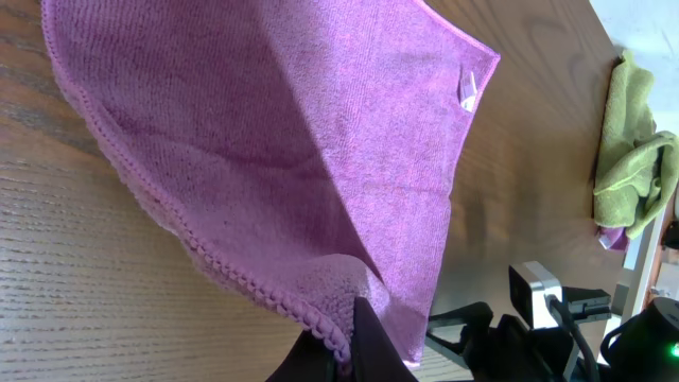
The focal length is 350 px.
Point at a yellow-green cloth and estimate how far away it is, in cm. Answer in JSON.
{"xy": [638, 168], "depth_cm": 53.1}
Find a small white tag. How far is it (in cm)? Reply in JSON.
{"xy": [468, 84], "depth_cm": 30.7}
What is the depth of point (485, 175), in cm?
36.6
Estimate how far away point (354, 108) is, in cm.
23.9
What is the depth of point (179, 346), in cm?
19.4
